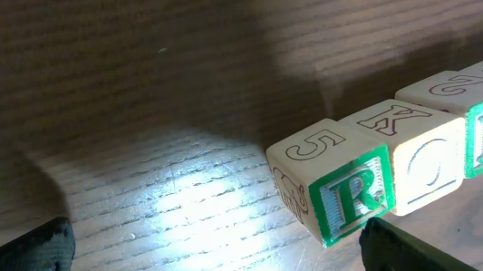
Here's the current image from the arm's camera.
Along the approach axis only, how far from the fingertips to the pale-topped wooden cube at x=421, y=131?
0.6 in
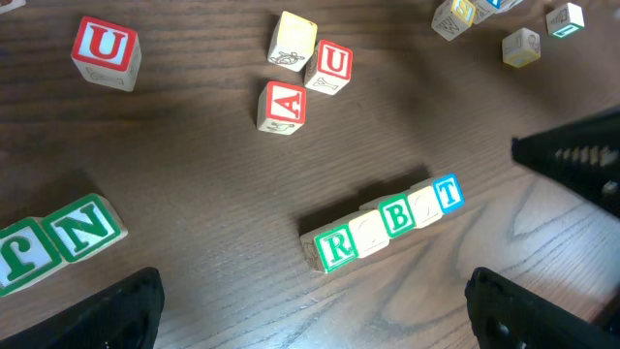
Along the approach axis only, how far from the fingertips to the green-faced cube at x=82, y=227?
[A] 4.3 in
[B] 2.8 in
B
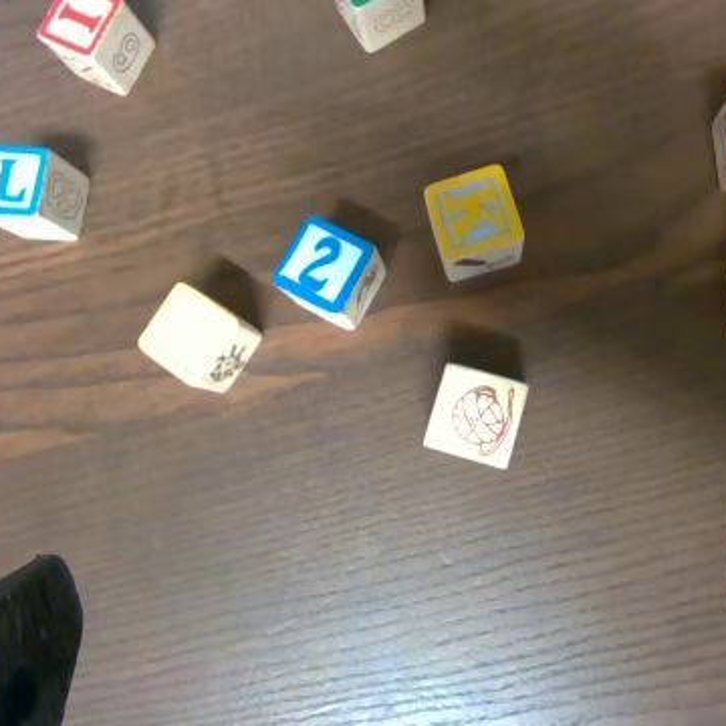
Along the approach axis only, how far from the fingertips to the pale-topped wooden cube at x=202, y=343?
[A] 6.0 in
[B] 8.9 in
A
